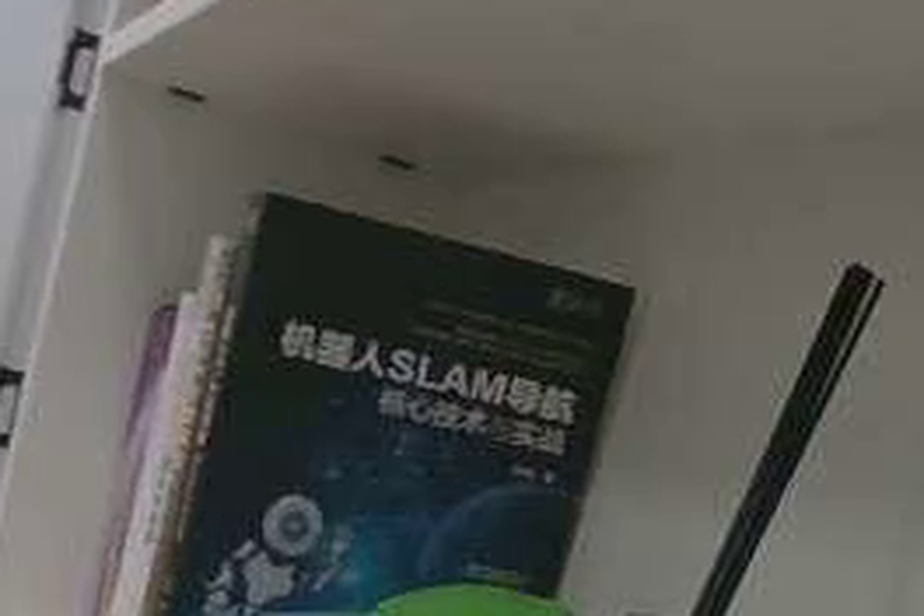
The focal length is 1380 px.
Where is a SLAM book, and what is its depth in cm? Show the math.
Position in the image: (390, 435)
Opposite edges: (177, 451), (570, 552)
Span in the image = sqrt((570 - 177)^2 + (552 - 451)^2) = 406 px
Real span ≈ 20.1 cm
Depth = focal length * real span / span in the image = 1380 * 20.1 / 406 = 68.3 cm
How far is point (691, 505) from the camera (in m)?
0.620
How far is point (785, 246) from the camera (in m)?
0.596
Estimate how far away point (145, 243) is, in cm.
79.1
